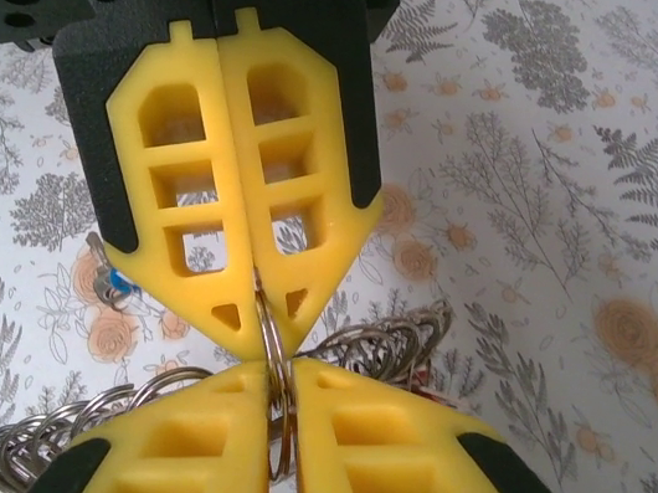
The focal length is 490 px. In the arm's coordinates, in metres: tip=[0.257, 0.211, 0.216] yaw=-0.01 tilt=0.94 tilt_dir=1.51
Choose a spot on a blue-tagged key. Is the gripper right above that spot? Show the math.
Blue-tagged key: pixel (111, 284)
Going straight down, the gripper lands at: (254, 433)
Error right in the picture ≈ -0.092 m
Error up in the picture ≈ 0.086 m
Picture right, in the arm's axes = (cos(yaw), sin(yaw)) = (cos(-0.01), sin(-0.01)) = (1.000, -0.010)
Picture up, in the arm's axes = (-sin(yaw), cos(yaw)) = (0.010, 1.000)
Move = error right * picture right + error up * picture up = -0.092 * (1.000, -0.010) + 0.086 * (0.010, 1.000) = (-0.091, 0.087) m
New position = tip + move = (0.257, 0.211) + (-0.091, 0.087) = (0.166, 0.298) m
Distance to move = sqrt((-0.091)^2 + 0.087^2) = 0.126 m
Lined up (within 0.02 m)? 0.126 >= 0.02, so no
